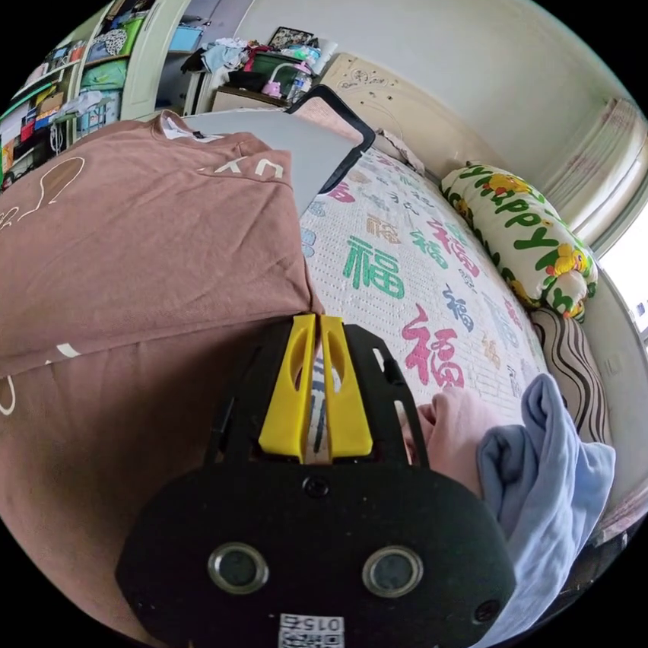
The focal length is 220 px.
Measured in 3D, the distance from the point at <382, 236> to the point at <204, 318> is 34.2 cm.
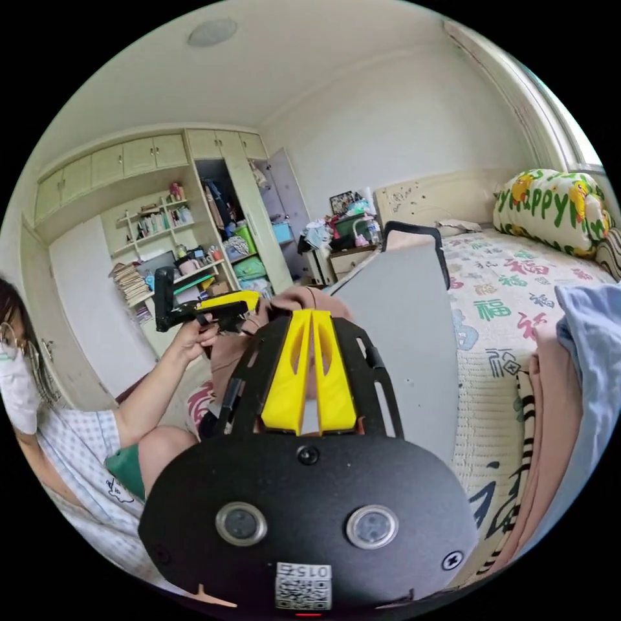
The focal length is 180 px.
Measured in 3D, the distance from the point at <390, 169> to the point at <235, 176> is 209.5 cm.
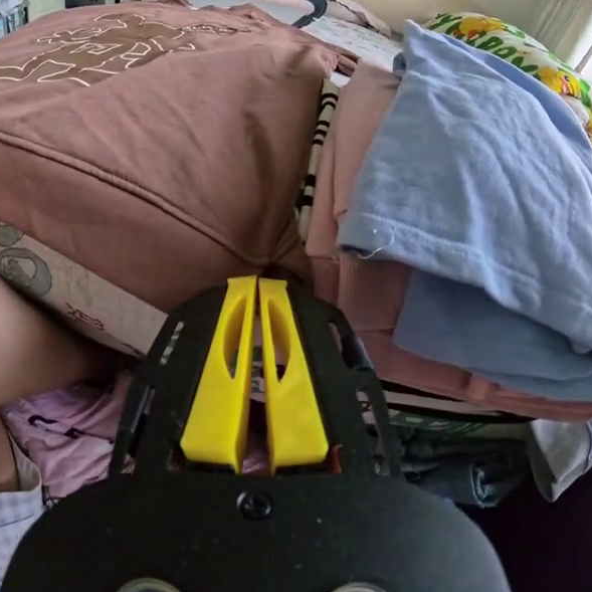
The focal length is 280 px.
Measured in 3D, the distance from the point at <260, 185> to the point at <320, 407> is 18.6 cm.
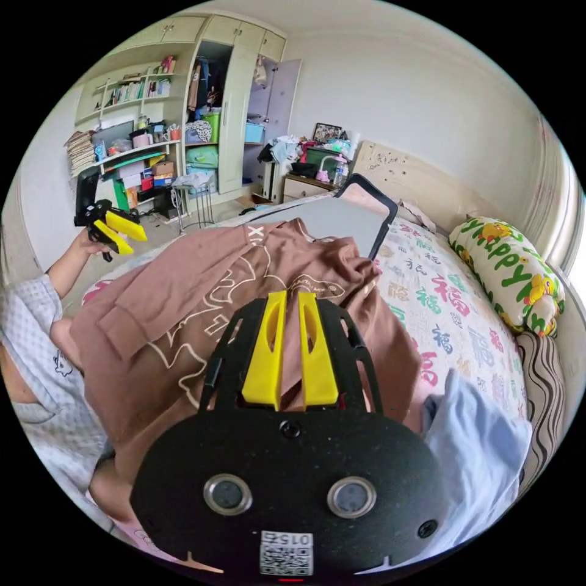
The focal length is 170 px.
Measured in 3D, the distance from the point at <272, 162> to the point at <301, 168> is 38.6 cm.
